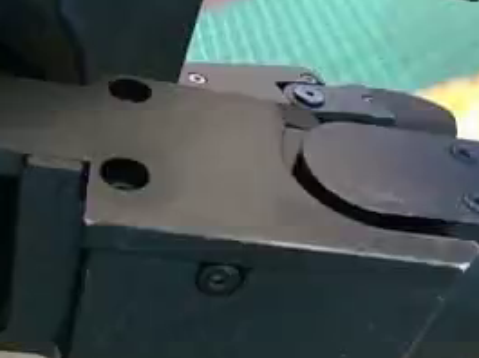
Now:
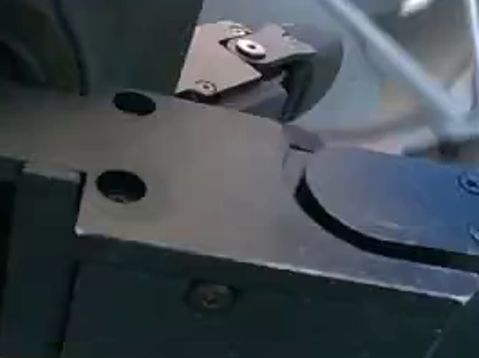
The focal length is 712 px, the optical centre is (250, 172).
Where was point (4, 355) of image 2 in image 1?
on the gripper
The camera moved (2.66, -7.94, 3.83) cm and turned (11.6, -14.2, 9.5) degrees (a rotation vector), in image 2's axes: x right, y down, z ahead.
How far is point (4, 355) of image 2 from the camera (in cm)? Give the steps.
Match in image 1: it moves with the camera, so can't triangulate
Depth by eye ~ 6.7 cm
